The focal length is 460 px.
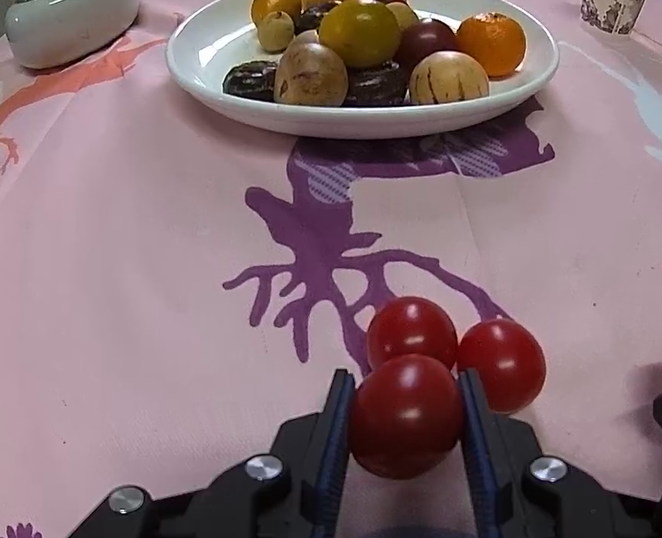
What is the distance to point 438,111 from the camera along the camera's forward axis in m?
0.190

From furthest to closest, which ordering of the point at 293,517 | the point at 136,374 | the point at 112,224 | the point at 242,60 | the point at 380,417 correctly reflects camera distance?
the point at 242,60, the point at 112,224, the point at 136,374, the point at 380,417, the point at 293,517

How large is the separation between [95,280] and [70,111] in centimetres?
16.8

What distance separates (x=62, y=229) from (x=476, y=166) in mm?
209

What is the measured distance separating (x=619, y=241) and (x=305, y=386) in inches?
6.03

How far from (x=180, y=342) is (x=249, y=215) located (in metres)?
0.065

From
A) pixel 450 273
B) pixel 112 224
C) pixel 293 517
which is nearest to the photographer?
pixel 293 517

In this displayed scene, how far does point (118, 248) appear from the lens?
0.192 metres

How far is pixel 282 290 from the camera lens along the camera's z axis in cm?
17.4

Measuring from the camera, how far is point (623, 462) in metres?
0.122

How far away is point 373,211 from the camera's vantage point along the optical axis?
0.647 feet

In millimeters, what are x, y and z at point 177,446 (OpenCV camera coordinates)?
(-52, 58, 138)

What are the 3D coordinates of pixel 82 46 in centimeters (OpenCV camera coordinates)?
(-22.7, -19.0, 33.1)

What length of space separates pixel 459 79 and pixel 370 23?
0.054 meters

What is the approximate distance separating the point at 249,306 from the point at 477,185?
0.388 feet

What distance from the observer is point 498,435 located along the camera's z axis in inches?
3.44

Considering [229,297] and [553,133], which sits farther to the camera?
[553,133]

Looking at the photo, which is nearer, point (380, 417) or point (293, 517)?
point (293, 517)

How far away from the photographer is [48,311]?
17.2 centimetres

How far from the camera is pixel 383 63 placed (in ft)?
0.732

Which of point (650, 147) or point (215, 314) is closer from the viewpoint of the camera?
point (215, 314)

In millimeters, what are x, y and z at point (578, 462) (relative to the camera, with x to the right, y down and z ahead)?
(78, 64, 124)

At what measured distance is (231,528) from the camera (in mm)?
65
